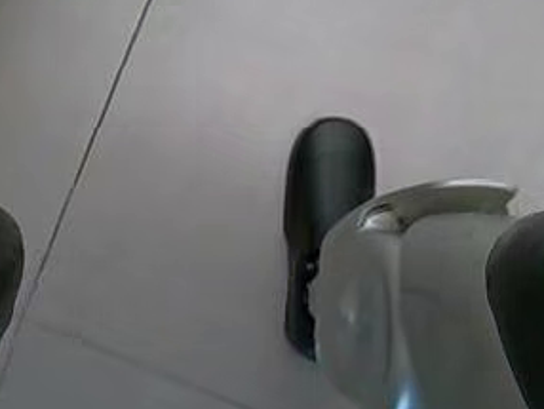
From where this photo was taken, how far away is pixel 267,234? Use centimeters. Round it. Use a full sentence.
From the lens, pixel 267,234 is about 64 centimeters away.
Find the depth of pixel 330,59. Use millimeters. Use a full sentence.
From where the picture was taken, pixel 330,59 is about 622 millimeters away.
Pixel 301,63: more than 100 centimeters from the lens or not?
no
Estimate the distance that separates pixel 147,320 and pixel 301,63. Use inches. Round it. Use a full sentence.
Measured point to point, pixel 147,320 and pixel 301,63 are 10 inches apart.
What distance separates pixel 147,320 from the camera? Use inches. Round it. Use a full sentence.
The z-distance from the camera to pixel 147,320 is 25 inches.
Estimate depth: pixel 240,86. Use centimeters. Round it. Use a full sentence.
Relative to the camera, pixel 240,86 sits at a depth of 62 centimeters.
